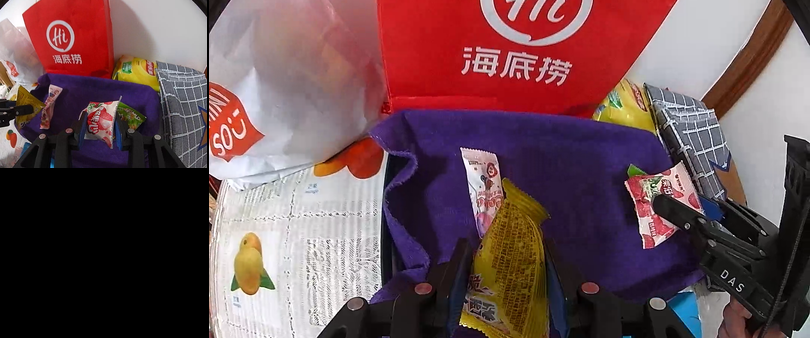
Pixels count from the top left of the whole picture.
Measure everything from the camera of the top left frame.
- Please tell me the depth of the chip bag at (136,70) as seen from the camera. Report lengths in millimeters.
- 231 mm or so.
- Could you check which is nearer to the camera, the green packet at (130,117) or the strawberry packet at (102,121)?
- The strawberry packet is the nearer one.
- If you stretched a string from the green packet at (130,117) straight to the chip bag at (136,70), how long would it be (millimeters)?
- Approximately 133 mm.
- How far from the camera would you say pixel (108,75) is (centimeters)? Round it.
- Depth: 23 cm.
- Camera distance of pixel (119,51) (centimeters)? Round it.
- It's 29 cm away.
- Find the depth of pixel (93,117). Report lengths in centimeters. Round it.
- Depth: 10 cm.
